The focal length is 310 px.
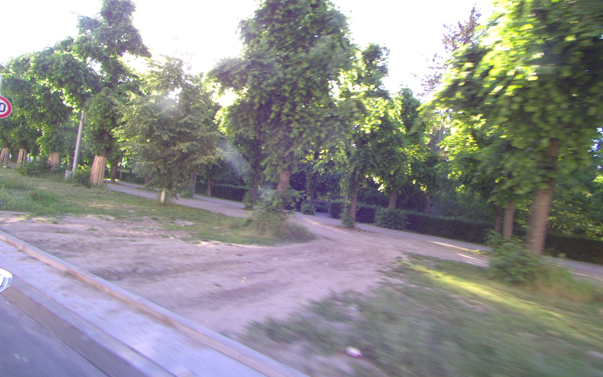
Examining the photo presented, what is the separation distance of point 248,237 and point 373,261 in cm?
361

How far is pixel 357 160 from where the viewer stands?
48.4ft

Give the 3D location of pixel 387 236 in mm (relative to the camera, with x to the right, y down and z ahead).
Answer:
(4292, 1923, 15773)

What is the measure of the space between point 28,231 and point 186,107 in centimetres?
1026

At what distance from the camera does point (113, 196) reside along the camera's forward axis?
54.8 feet

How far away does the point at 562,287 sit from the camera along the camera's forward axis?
6.43 metres

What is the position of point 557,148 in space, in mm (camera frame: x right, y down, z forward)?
(5596, -1024, 6811)

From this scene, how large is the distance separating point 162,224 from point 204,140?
5.97 m

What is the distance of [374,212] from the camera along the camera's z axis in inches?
1111

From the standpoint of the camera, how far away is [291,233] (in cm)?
1030

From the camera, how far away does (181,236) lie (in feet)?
25.9

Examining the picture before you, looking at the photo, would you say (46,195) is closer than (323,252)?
No

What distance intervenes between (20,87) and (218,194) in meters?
22.6

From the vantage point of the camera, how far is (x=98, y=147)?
18.4m

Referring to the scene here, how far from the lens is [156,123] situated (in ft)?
43.4

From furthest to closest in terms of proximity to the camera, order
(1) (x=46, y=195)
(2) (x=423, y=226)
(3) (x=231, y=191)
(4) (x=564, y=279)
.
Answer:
(3) (x=231, y=191), (2) (x=423, y=226), (1) (x=46, y=195), (4) (x=564, y=279)

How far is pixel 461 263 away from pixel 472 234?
16435 mm

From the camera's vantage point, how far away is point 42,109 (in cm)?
2132

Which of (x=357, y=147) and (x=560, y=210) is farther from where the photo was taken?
(x=560, y=210)

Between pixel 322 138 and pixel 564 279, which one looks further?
pixel 322 138

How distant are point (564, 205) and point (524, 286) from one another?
826 inches

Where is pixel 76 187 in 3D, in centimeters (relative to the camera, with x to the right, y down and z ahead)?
(-1327, -52, 1814)

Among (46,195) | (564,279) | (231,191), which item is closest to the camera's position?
(564,279)
